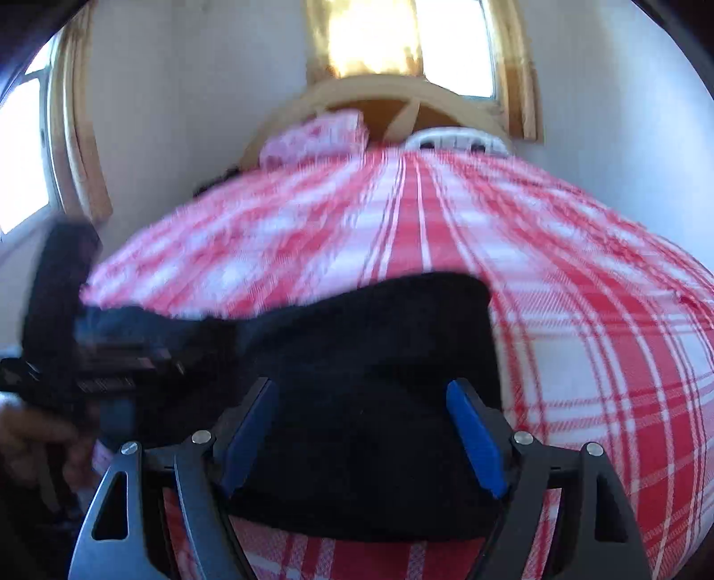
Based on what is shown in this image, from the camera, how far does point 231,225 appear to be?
0.481m

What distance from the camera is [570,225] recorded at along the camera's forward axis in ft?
1.224

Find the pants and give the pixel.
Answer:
(379, 338)

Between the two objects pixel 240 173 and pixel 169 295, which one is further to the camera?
pixel 240 173

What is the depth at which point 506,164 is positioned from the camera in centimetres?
92.6

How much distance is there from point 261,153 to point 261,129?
1.667 feet

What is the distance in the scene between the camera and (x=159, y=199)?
1.442 meters

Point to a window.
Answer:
(401, 40)

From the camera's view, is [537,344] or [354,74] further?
[354,74]

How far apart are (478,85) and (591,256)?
187.5 centimetres

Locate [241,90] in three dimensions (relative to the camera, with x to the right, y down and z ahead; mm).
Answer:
(-869, -1591, 1406)

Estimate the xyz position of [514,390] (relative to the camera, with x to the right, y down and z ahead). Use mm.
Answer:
(82, 45, 123)

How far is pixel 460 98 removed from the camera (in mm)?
1285

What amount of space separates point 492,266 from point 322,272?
0.171 meters

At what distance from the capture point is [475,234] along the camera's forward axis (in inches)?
12.94

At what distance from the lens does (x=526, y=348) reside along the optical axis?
5.56 inches

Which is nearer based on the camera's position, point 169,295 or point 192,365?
point 192,365

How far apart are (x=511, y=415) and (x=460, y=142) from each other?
1471 mm

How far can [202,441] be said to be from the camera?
0.063 meters
